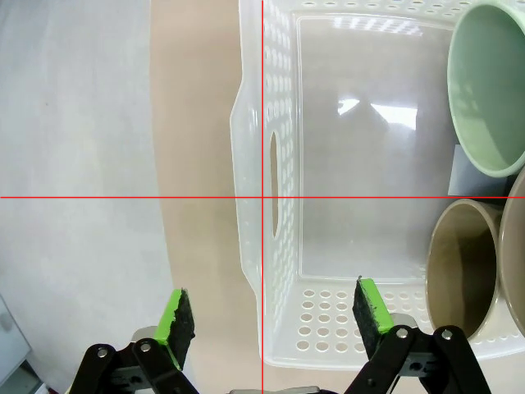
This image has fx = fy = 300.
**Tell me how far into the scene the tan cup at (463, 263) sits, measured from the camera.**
Roughly 17 cm from the viewpoint.

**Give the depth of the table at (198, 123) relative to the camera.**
19 cm from the camera.

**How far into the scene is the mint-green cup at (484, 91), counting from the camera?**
That's 14 cm.

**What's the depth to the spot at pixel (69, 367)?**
Depth: 222 cm.

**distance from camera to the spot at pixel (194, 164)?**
About 20 cm from the camera.

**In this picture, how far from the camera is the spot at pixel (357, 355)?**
The spot at pixel (357, 355) sits about 16 cm away.

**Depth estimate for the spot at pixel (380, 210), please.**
Close to 19 cm.

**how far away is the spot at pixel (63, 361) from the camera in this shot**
221 cm from the camera.

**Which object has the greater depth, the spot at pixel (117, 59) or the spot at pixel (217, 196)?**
The spot at pixel (117, 59) is farther.

